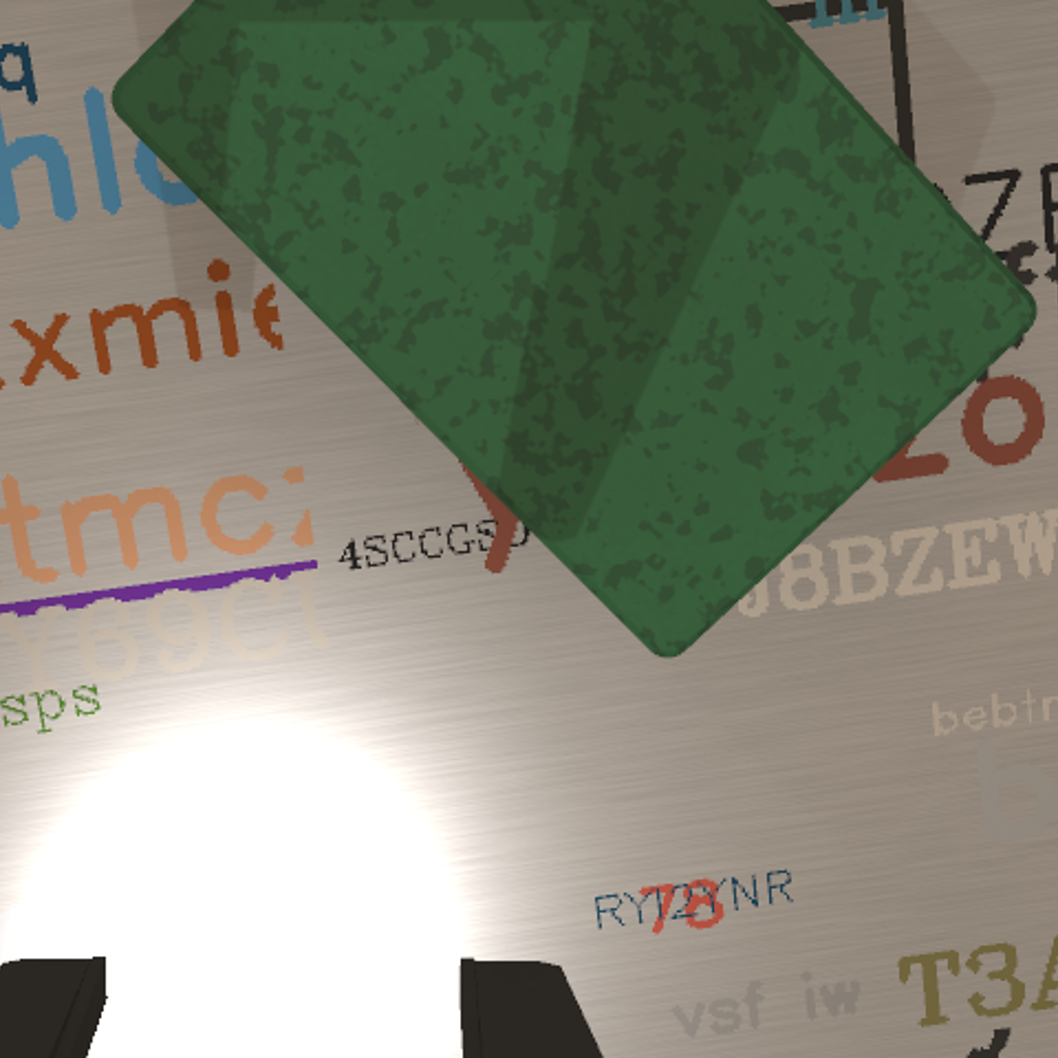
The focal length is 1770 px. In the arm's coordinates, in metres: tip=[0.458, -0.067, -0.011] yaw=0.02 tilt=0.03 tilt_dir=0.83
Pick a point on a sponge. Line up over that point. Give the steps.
Sponge: pixel (596, 258)
Spot straight below the gripper: (314, 680)
Error right in the picture: about 0.031 m
Error up in the picture: about 0.057 m
Picture right, in the arm's axes = (cos(yaw), sin(yaw)) = (cos(0.02), sin(0.02)) = (1.000, 0.020)
Picture up, in the arm's axes = (-sin(yaw), cos(yaw)) = (-0.020, 1.000)
Move = error right * picture right + error up * picture up = 0.031 * (1.000, 0.020) + 0.057 * (-0.020, 1.000) = (0.030, 0.058) m
Goal = tip + move = (0.458, -0.067) + (0.030, 0.058) = (0.488, -0.009) m
Length of the move = sqrt(0.030^2 + 0.058^2) = 0.065 m
Lined up already (within 0.02 m)? 0.065 >= 0.02, so no
